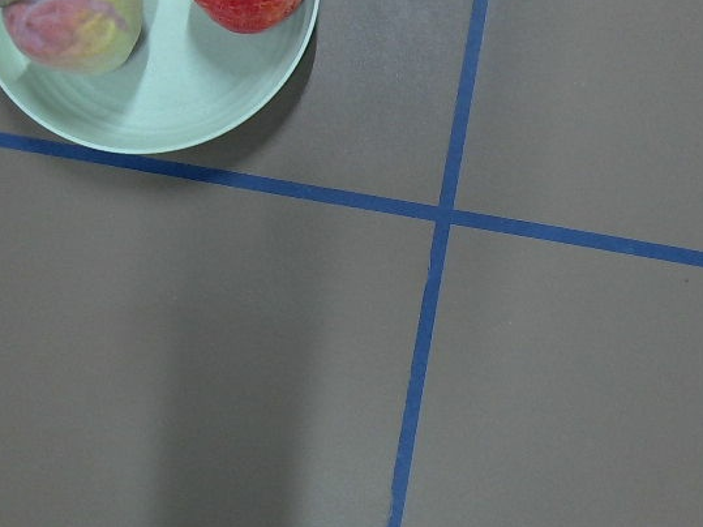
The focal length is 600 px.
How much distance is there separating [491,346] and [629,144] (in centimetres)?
16.5

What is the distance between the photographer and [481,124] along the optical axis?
0.41 meters

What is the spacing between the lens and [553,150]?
40.5cm

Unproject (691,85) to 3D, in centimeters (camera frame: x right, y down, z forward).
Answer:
(23.0, -12.0, 40.7)

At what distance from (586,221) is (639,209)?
0.04 meters

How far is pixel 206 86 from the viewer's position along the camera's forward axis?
399mm

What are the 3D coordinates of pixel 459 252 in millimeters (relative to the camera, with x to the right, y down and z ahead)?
(72, -7, 402)

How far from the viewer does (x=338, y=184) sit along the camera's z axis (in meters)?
0.40

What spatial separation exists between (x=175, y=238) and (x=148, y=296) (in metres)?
0.04

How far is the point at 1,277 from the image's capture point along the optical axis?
0.40 meters

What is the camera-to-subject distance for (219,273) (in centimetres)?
40.1

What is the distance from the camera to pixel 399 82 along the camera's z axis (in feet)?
1.34

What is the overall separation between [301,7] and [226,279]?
7.34 inches

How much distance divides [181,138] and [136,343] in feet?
0.45

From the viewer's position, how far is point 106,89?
1.314ft

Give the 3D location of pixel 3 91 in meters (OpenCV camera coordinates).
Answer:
(-0.239, -0.118, 0.408)

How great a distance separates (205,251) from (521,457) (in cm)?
24.8

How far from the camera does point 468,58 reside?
408 mm
